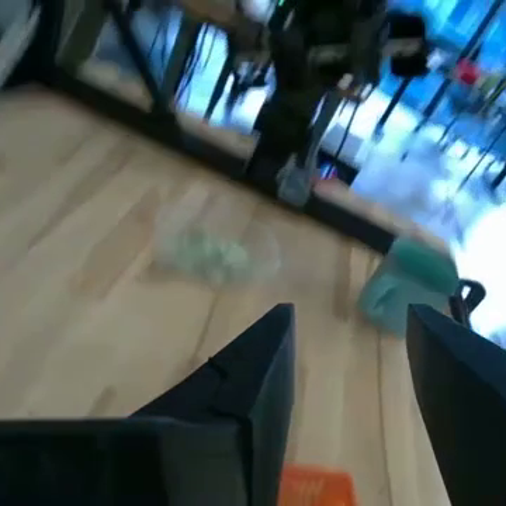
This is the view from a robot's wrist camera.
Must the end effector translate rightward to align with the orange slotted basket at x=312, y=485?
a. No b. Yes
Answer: a. No
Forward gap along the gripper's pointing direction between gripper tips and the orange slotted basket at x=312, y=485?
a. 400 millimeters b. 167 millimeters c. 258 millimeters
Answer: b. 167 millimeters
